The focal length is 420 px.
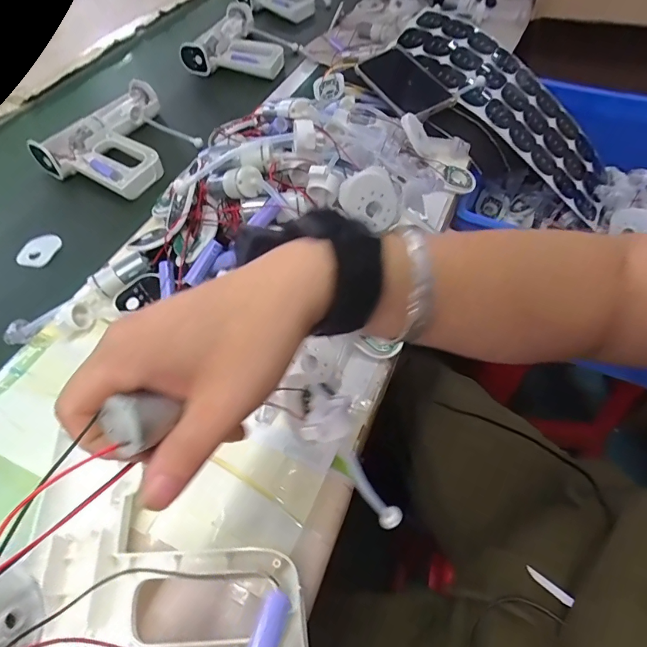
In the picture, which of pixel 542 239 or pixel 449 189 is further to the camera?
pixel 449 189

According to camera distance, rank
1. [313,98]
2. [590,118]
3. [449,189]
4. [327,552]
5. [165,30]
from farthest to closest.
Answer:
[165,30]
[590,118]
[313,98]
[449,189]
[327,552]

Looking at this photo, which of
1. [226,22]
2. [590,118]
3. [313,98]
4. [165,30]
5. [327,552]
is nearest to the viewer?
[327,552]

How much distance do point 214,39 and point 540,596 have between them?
3.164 ft

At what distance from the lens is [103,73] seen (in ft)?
2.967

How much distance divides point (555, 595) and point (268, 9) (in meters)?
1.146

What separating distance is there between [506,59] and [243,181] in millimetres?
551

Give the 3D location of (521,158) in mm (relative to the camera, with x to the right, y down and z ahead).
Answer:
(286, -239, 606)

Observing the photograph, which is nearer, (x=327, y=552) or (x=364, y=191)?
(x=327, y=552)

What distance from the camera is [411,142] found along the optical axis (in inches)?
20.56

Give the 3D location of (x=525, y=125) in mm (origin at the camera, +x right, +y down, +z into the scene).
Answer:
(299, -294, 622)

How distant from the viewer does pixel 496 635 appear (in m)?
0.305

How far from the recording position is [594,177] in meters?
0.686

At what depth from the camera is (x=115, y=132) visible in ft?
2.058

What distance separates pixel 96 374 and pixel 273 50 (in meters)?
0.831

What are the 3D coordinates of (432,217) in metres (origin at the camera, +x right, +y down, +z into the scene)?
(0.141, -0.136, 0.539)

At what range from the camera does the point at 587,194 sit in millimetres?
632

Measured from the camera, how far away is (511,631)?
0.303 m

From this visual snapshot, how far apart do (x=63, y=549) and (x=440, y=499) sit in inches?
16.52

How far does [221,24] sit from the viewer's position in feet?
2.732

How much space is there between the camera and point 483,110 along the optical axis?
1.949ft

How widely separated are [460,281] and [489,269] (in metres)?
0.018

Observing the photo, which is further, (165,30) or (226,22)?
(165,30)
